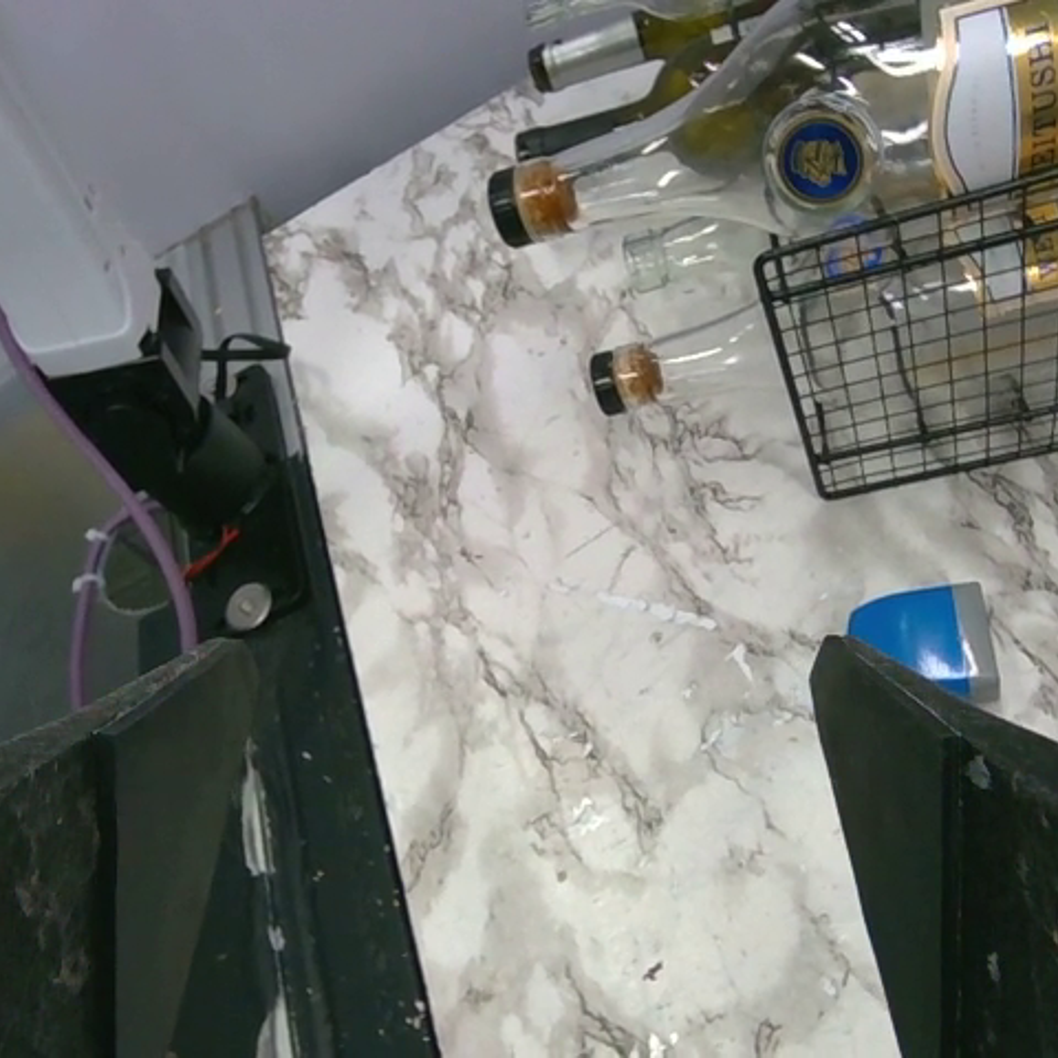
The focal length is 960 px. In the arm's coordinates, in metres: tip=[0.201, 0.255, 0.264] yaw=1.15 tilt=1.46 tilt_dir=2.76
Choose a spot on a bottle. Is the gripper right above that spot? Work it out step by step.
Bottle: at (834, 126)
Spot straight below the gripper: (796, 939)
Error right in the image ≈ 0.068 m
Error up in the image ≈ 0.194 m
Image right, in the arm's axes = (cos(yaw), sin(yaw)) = (cos(1.15), sin(1.15)) = (0.408, 0.913)
Image up, in the arm's axes = (-sin(yaw), cos(yaw)) = (-0.913, 0.408)
Move = error right * image right + error up * image up = 0.068 * (0.408, 0.913) + 0.194 * (-0.913, 0.408) = (-0.149, 0.141) m
Target = tip + move = (0.201, 0.255) + (-0.149, 0.141) = (0.052, 0.396) m
Length of the move = sqrt((-0.149)^2 + 0.141^2) = 0.205 m
Lined up (within 0.02 m)? 0.205 >= 0.02, so no
